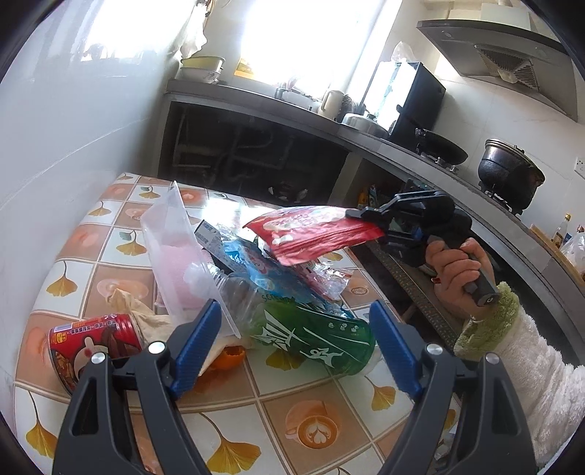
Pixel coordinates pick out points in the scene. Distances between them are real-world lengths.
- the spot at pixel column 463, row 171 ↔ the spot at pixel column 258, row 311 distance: 142.5 centimeters
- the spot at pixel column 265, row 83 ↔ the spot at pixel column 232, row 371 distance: 176.8 centimeters
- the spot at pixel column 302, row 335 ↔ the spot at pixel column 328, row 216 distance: 14.8 centimeters
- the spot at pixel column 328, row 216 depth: 28.1 centimeters
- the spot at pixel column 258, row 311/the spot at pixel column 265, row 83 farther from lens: the spot at pixel column 265, row 83
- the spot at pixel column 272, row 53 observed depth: 126.2 centimeters
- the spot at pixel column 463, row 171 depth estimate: 100.0 centimeters
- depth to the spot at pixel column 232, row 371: 21.4 centimeters
